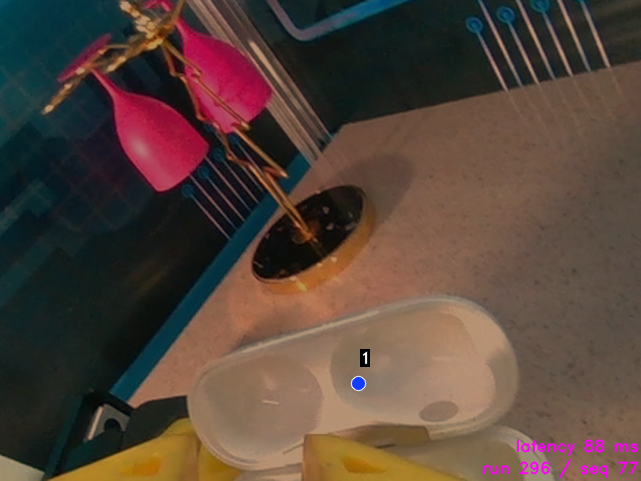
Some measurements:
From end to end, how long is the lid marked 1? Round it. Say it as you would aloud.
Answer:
Six centimetres
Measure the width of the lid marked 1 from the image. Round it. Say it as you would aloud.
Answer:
Two centimetres
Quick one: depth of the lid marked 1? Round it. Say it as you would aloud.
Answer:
Ten centimetres
